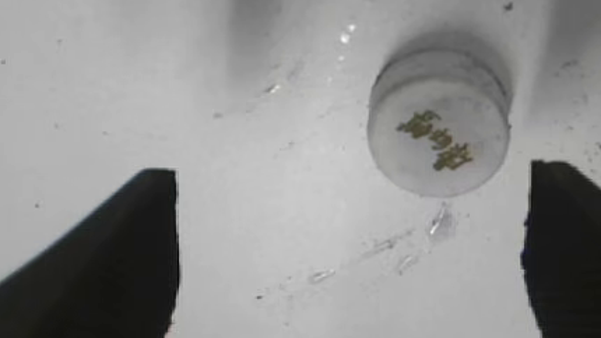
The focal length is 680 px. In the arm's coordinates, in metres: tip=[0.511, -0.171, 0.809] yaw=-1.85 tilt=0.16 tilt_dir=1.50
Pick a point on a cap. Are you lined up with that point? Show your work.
Cap: pixel (440, 123)
Spot straight below the gripper: (369, 150)
Gap right in the image ≈ 0.014 m
Gap up in the image ≈ 0.007 m
Image right, in the arm's axes = (cos(yaw), sin(yaw)) = (cos(-1.85), sin(-1.85)) = (-0.276, -0.961)
Image up, in the arm's axes = (-sin(yaw), cos(yaw)) = (0.961, -0.276)
Move = gap right × image right + gap up × image up = 0.014 × (-0.276, -0.961) + 0.007 × (0.961, -0.276) = (0.003, -0.015) m
Target = tip + move = (0.511, -0.171) + (0.003, -0.015) = (0.514, -0.186) m
Distance to move = √(0.003² + (-0.015)²) = 0.015 m
Lined up (within 0.02 m)? 0.015 < 0.02, so yes
